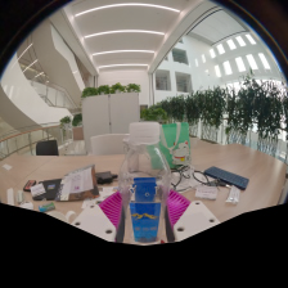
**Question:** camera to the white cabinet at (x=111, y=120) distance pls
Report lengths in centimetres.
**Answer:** 275.4 cm

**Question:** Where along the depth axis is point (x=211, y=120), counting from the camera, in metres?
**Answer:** 2.634 m

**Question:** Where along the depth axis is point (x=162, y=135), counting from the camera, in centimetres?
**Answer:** 59.9 cm

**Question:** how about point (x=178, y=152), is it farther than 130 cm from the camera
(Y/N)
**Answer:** N

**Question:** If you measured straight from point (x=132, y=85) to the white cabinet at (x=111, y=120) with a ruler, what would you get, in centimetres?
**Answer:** 114.2 cm

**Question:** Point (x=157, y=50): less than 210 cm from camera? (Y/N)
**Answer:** N

